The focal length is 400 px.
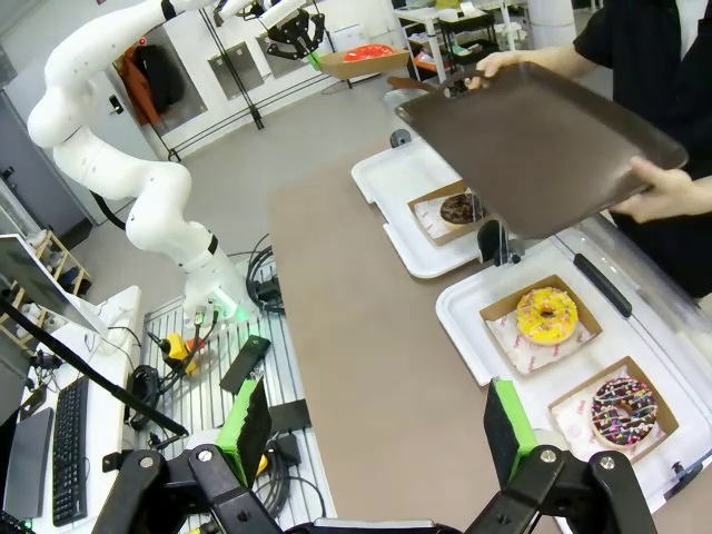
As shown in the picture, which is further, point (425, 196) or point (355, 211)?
point (355, 211)

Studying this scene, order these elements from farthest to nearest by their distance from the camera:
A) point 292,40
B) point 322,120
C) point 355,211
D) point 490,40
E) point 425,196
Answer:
1. point 322,120
2. point 490,40
3. point 355,211
4. point 425,196
5. point 292,40

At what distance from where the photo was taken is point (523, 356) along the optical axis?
53.9 cm

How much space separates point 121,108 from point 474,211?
394.9cm

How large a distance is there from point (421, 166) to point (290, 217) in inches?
13.47

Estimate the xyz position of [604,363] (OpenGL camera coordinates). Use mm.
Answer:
(350, -122, -486)

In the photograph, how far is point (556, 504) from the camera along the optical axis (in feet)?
0.271

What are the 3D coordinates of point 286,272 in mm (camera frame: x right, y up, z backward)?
(-149, 9, -852)

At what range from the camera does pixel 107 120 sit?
3.323m

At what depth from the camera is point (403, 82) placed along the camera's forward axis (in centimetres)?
345.1

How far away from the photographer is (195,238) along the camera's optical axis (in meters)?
0.891

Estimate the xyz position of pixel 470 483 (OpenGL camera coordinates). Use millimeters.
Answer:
(145, -264, -455)

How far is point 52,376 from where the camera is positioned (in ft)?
3.398

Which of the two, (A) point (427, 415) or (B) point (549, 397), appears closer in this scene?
(B) point (549, 397)

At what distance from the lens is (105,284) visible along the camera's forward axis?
2.924m

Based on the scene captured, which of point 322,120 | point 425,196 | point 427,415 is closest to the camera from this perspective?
point 427,415

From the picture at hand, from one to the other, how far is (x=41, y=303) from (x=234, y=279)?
0.641 meters

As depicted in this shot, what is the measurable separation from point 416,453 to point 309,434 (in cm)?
28.6

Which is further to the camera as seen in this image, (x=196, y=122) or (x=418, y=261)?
(x=196, y=122)

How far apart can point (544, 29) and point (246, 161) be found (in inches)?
109.13

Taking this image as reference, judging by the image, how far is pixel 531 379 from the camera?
0.515 meters

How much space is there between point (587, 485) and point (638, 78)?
2.060 ft

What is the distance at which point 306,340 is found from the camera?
70.5cm
